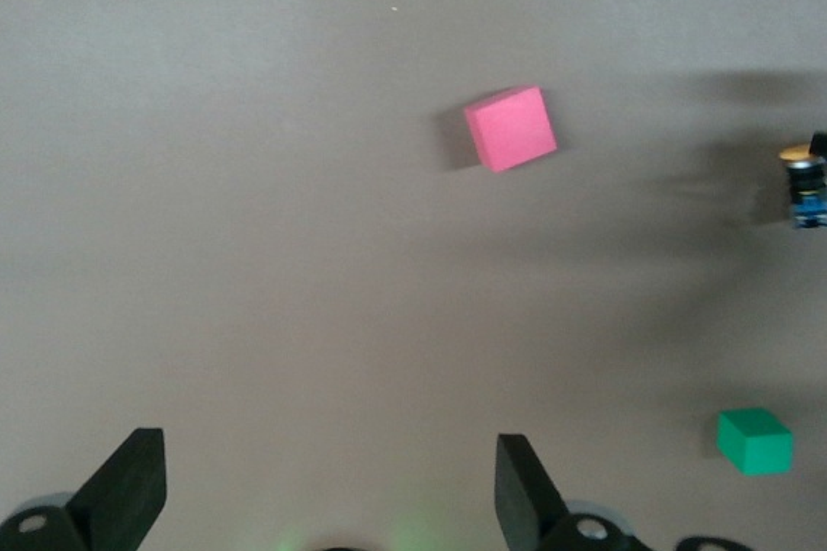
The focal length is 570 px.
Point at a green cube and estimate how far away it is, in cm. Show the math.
Pixel: (753, 439)
Edges: (755, 407), (755, 476)
Size in pixels = 476 - 407 = 69 px
Physical size ≈ 7.4 cm
Depth = focal length · physical size / size in pixels = 570 · 7.4 / 69 = 61.1 cm
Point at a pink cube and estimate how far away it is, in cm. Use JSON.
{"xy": [509, 127], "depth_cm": 49.8}
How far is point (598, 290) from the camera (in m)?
0.601
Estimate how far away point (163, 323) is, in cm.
61.6
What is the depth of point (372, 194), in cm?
57.4
